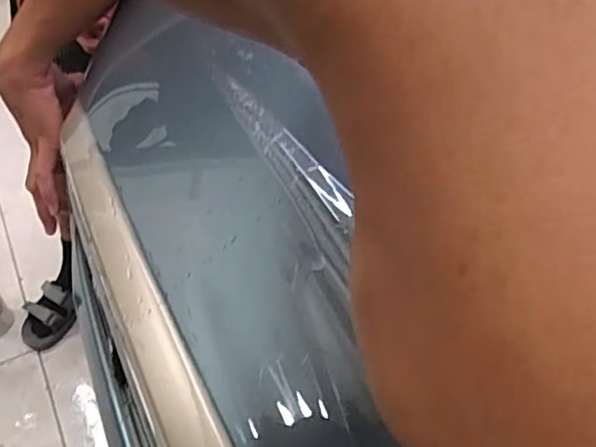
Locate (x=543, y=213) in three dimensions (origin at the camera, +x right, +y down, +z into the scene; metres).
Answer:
(0.023, -0.001, 0.061)

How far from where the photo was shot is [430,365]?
2.93 inches

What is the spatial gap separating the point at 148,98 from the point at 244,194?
6.36 inches

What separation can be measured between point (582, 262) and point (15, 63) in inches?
19.66

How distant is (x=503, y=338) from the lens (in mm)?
66

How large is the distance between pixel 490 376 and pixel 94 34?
70.9cm

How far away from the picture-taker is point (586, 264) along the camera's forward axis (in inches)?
2.41

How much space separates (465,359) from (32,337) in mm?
1383

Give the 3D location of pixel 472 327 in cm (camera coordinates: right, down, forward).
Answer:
(1.9, 1.1, 6.8)

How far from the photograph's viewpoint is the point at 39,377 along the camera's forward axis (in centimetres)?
123.8

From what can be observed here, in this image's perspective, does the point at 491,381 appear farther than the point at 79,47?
No

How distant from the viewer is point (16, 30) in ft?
1.459

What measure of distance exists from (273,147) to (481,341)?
20.3 centimetres

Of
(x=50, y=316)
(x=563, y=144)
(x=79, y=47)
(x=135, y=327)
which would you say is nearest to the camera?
(x=563, y=144)

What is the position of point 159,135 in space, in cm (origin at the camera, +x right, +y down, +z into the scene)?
(-17.2, -10.8, 73.2)

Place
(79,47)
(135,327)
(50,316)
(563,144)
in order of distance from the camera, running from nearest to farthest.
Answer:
(563,144) < (135,327) < (79,47) < (50,316)

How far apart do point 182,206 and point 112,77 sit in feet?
0.688

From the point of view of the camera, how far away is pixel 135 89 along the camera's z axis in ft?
2.227

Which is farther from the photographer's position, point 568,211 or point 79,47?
point 79,47

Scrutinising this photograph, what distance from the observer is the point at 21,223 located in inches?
63.95

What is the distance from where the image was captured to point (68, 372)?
123.5 cm

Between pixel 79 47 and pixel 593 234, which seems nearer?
pixel 593 234

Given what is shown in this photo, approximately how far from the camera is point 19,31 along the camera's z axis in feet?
1.462
